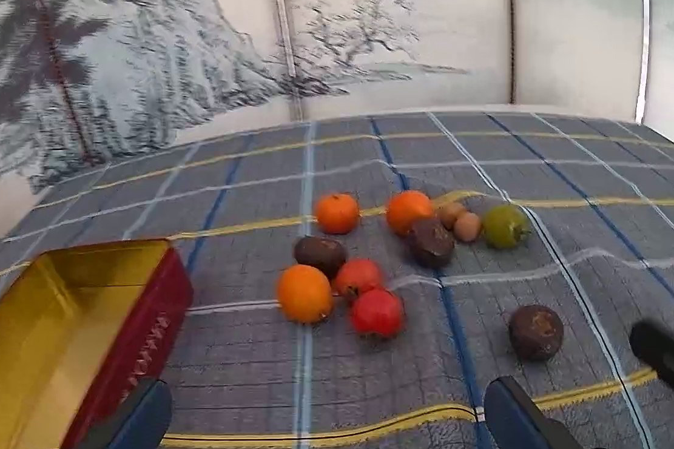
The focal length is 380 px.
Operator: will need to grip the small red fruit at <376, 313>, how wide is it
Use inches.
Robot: 1.3
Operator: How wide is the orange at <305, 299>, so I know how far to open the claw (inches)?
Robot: 1.4
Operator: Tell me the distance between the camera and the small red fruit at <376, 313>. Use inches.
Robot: 8.8
